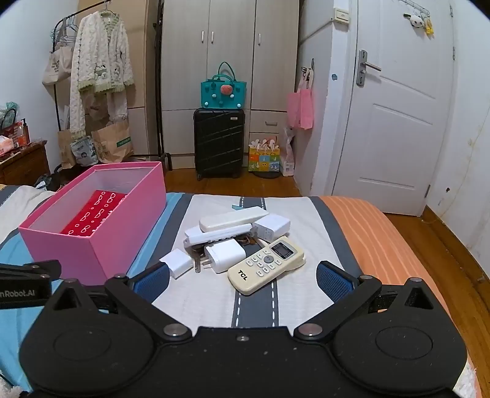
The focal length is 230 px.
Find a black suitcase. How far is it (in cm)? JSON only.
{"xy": [218, 129], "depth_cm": 154.1}
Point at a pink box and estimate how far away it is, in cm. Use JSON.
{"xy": [92, 259], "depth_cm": 26.1}
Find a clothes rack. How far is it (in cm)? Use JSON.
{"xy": [160, 155], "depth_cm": 166.9}
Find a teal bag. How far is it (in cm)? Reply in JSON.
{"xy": [215, 95], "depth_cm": 142.6}
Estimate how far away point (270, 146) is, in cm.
178.6
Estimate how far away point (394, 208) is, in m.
1.42
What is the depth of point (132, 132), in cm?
171.8
